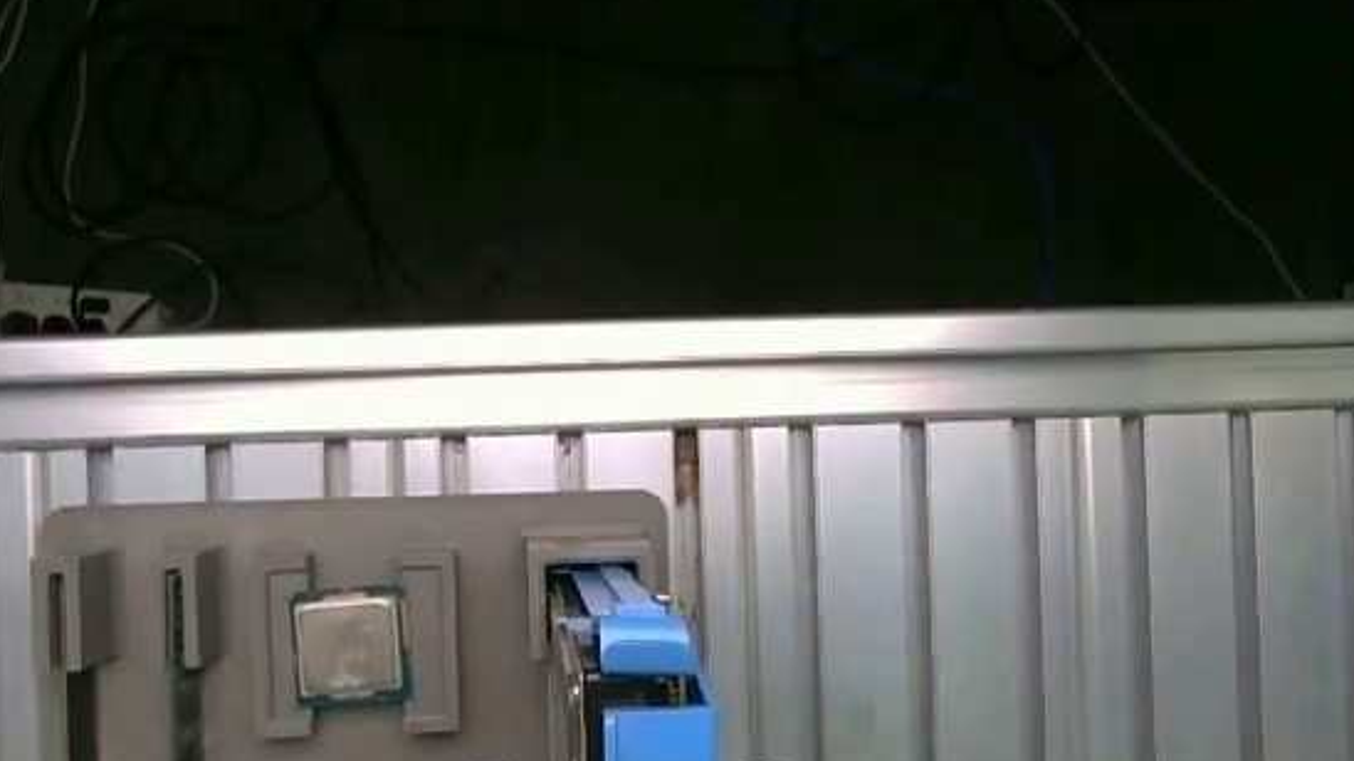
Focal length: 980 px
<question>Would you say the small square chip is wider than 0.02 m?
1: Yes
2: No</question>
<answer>1</answer>
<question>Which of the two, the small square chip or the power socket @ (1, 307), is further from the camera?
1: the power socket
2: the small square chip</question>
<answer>1</answer>
